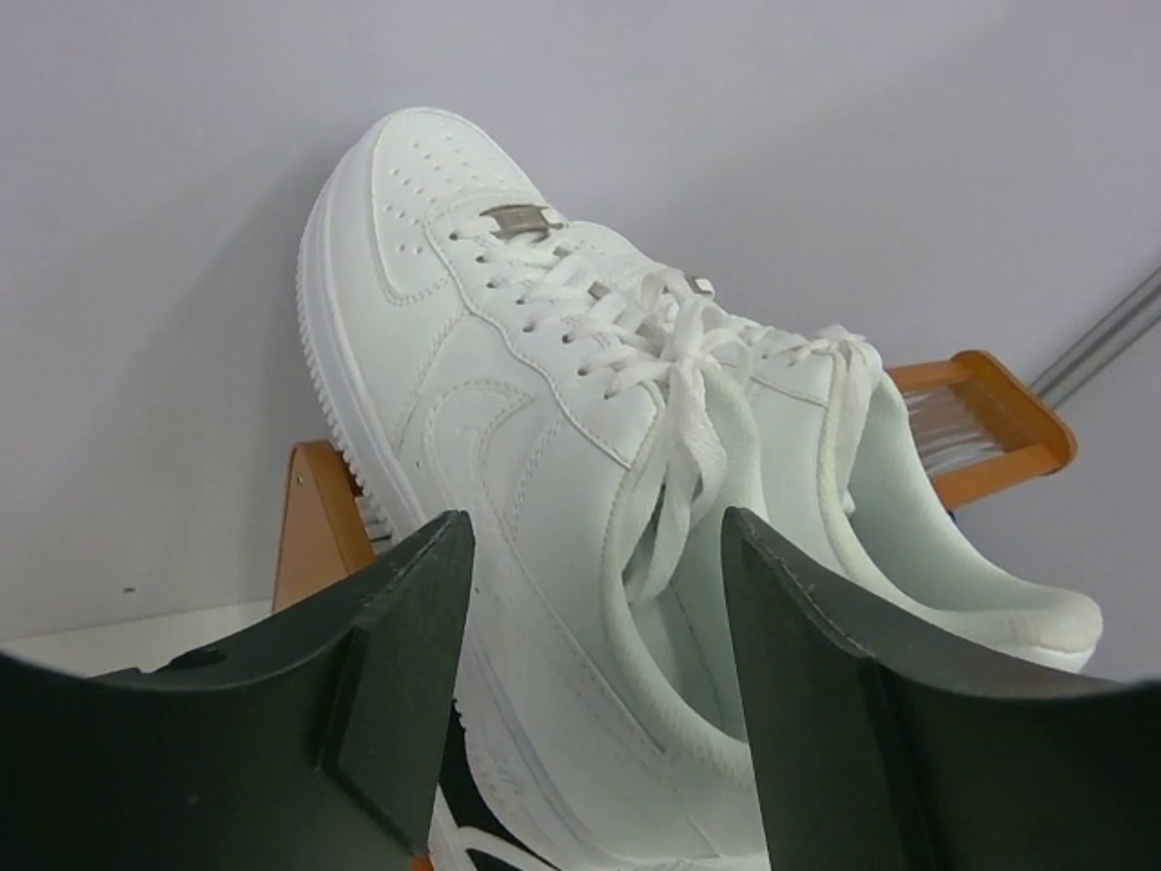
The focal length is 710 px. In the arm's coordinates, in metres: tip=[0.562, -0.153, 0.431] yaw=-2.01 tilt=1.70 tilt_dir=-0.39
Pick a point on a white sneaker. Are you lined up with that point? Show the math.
White sneaker: at (494, 385)
Where the gripper would land if lowered straight down: (519, 662)
Gap right in the picture ≈ -0.023 m
Gap up in the picture ≈ 0.064 m
Picture right, in the arm's axes = (cos(yaw), sin(yaw)) = (cos(-2.01), sin(-2.01)) = (-0.425, -0.905)
Picture up, in the arm's axes = (-sin(yaw), cos(yaw)) = (0.905, -0.425)
Move = gap right × picture right + gap up × picture up = -0.023 × (-0.425, -0.905) + 0.064 × (0.905, -0.425) = (0.068, -0.006) m
New position = tip + move = (0.562, -0.153) + (0.068, -0.006) = (0.630, -0.159) m
Distance to move = √(0.068² + (-0.006)²) = 0.068 m
Lined up (within 0.02 m)? 0.068 ≥ 0.02, so no
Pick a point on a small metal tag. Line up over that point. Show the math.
Small metal tag: at (517, 218)
Where the gripper would land if lowered straight down: (519, 662)
Gap right in the picture ≈ -0.028 m
Gap up in the picture ≈ 0.133 m
Picture right, in the arm's axes = (cos(yaw), sin(yaw)) = (cos(-2.01), sin(-2.01)) = (-0.425, -0.905)
Picture up, in the arm's axes = (-sin(yaw), cos(yaw)) = (0.905, -0.425)
Move = gap right × picture right + gap up × picture up = -0.028 × (-0.425, -0.905) + 0.133 × (0.905, -0.425) = (0.132, -0.031) m
New position = tip + move = (0.562, -0.153) + (0.132, -0.031) = (0.694, -0.184) m
Distance to move = √(0.132² + (-0.031)²) = 0.136 m
Already lined up (within 0.02 m)? 0.136 ≥ 0.02, so no
